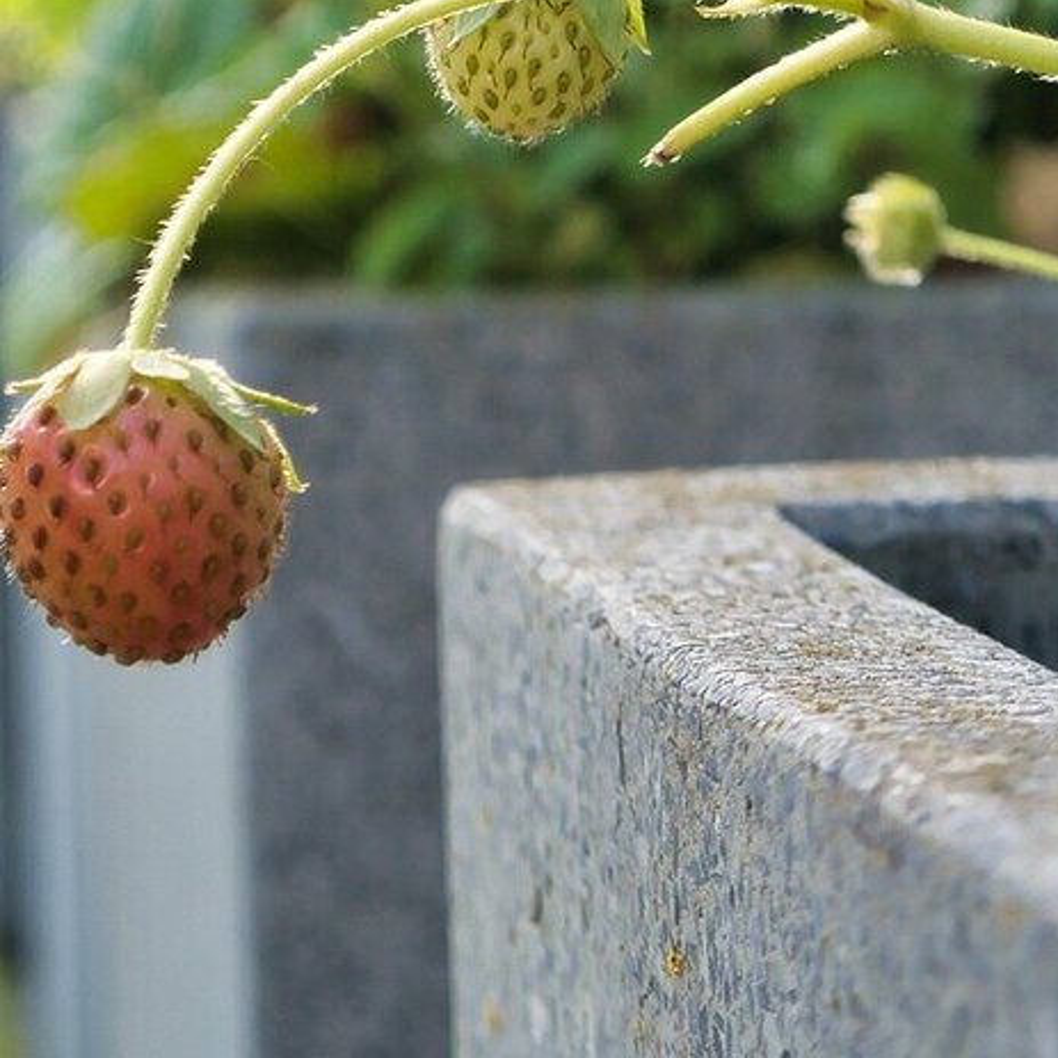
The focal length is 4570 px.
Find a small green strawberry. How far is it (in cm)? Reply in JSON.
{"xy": [529, 37], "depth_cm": 33.7}
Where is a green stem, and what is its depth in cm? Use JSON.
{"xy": [391, 30], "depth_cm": 32.4}
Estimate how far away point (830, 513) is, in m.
0.415
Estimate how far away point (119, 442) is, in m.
0.334
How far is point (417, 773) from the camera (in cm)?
69.3
